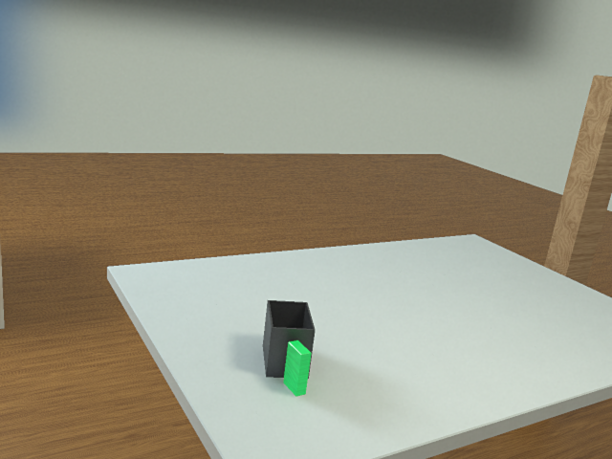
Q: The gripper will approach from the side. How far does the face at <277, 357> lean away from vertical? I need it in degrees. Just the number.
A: 0
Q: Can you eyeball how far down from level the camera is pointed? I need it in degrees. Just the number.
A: 18
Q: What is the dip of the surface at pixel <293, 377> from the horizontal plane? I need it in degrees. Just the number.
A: 90
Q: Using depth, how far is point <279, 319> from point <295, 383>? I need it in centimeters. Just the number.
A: 15
